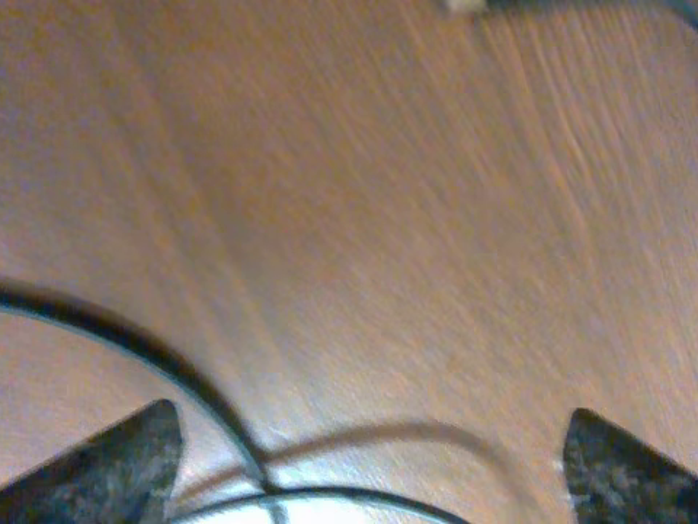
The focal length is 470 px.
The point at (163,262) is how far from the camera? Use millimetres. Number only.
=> 162
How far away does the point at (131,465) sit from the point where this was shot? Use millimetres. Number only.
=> 77
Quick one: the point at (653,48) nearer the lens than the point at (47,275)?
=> No
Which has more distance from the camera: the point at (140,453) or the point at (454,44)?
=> point at (454,44)
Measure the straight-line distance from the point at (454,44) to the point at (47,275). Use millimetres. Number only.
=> 157
